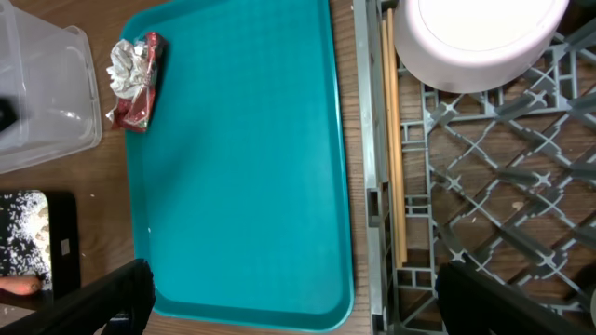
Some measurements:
1. Find: distance between gripper tips and the chopstick @ column 389, row 61. In meters, please. Just the number.
0.25
